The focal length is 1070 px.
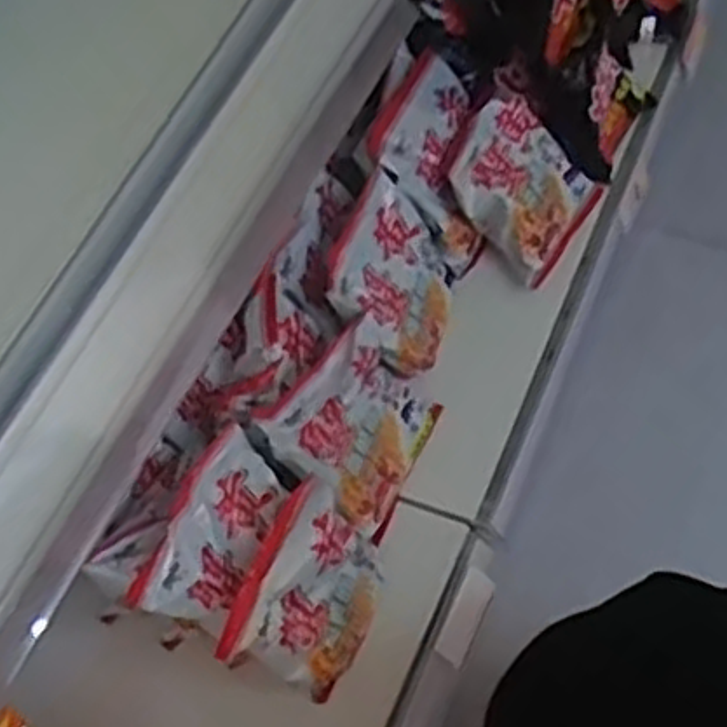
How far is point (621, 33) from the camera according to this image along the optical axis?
1038mm

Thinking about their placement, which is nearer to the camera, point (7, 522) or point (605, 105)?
point (7, 522)

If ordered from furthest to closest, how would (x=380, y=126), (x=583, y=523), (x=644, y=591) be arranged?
(x=583, y=523) > (x=380, y=126) > (x=644, y=591)

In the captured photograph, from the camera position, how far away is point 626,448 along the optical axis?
0.988m

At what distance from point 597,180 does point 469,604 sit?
1.327ft

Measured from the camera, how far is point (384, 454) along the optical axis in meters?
0.796

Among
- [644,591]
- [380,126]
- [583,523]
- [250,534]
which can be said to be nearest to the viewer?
[644,591]

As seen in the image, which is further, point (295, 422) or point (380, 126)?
point (380, 126)

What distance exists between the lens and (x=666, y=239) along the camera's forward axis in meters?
1.070

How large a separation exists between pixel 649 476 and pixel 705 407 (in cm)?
8.6

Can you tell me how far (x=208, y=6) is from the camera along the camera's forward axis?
36.5 cm

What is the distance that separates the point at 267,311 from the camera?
768 millimetres

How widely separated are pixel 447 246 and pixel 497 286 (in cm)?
5.8

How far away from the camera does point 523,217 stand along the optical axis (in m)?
0.887

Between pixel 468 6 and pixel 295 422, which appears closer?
pixel 295 422

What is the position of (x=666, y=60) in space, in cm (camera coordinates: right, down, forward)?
(29.9, -29.8, 105.7)

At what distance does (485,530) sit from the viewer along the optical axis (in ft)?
2.648

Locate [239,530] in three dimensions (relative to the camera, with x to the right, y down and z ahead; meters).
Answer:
(-0.082, 0.111, 0.708)

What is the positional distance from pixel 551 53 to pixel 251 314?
0.357m

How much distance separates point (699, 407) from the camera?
1.001m

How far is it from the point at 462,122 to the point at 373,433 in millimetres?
276

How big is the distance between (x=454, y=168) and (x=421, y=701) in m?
0.411

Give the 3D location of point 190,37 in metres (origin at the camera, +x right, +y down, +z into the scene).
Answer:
(-0.056, -0.106, 0.365)
